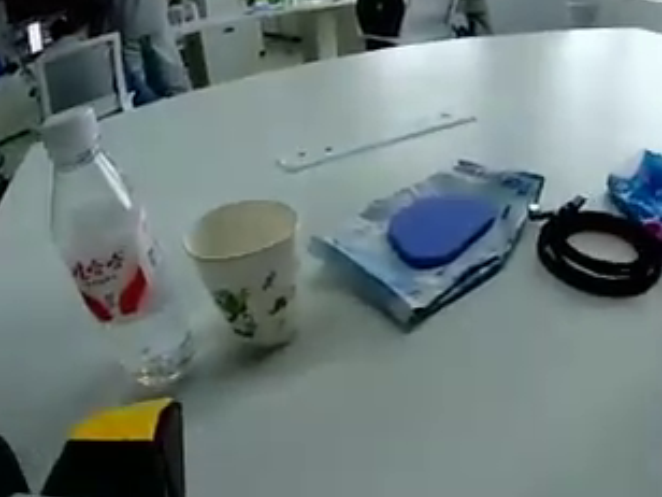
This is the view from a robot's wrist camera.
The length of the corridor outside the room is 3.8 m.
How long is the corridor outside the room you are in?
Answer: The corridor outside the room is 3.8 m long.
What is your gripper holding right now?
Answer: Nothing.
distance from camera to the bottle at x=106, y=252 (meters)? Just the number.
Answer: 0.22
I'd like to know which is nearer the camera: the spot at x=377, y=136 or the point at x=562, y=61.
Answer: spot at x=377, y=136
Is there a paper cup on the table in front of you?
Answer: Yes, there is.
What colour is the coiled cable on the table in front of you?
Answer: The coiled cable is black.
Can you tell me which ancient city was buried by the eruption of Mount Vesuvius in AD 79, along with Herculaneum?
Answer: Pompeii was buried by the eruption of Mount Vesuvius in AD 79.
